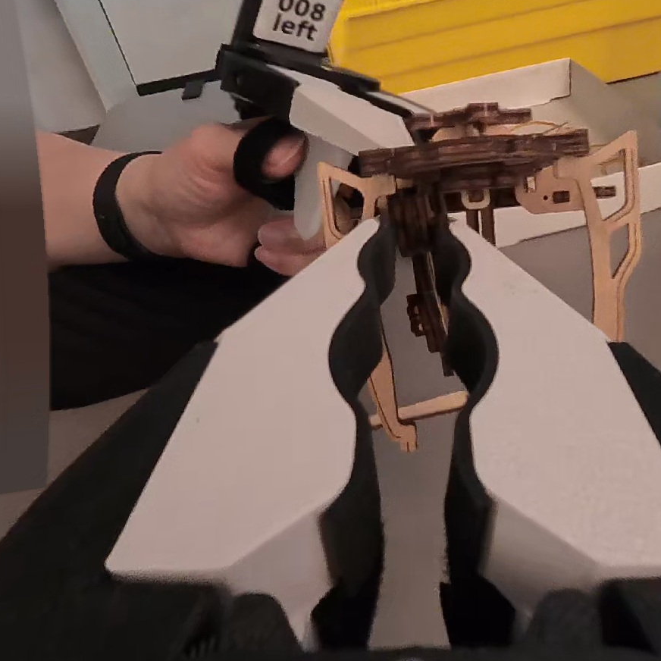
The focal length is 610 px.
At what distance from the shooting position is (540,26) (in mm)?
446

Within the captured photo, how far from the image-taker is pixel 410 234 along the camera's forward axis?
0.144 metres

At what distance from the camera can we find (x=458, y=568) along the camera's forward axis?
0.233 metres

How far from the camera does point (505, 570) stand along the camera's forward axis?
0.072 metres

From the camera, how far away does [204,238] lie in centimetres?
31.9

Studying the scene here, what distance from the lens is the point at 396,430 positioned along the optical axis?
0.182 meters

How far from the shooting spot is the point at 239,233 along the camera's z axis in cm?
31.7

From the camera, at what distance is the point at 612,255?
339 millimetres

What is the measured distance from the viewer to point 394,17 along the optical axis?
1.418 feet
